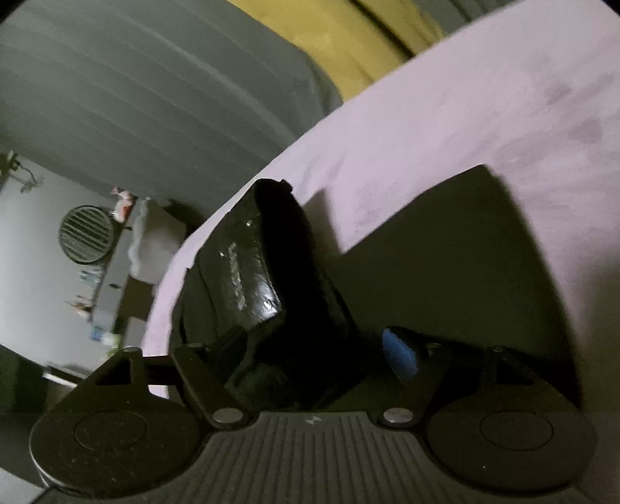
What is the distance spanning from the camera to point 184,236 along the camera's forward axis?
64.19 inches

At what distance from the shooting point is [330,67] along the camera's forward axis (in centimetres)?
76.1

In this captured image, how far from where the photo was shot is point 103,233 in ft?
5.693

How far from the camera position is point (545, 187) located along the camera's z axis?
11.5cm

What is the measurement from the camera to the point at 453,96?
7.58 inches

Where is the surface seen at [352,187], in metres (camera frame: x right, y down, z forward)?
(0.034, -0.065, 0.251)

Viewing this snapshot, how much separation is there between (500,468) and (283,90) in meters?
1.099

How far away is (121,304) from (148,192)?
0.715 meters

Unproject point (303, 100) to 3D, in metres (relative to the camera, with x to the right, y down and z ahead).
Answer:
(-0.034, -0.568, 0.925)

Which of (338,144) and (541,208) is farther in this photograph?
(338,144)

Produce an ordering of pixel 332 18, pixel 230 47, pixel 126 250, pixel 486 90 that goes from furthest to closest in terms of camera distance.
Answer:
1. pixel 126 250
2. pixel 230 47
3. pixel 332 18
4. pixel 486 90

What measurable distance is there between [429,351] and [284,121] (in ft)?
3.719

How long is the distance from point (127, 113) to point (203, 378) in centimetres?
147.6

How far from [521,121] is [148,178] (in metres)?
1.797

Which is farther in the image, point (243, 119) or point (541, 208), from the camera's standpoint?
point (243, 119)

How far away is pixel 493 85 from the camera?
0.524ft

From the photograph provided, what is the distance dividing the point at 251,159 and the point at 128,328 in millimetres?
1184

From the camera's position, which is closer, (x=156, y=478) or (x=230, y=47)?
(x=156, y=478)

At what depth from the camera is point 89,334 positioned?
4.844 ft

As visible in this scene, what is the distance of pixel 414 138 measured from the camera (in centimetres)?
21.3

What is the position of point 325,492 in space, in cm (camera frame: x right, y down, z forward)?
(0.2, 3.8, 3.7)

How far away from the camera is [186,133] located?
116.6 cm

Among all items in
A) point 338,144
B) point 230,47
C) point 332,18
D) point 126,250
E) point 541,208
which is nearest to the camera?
point 541,208
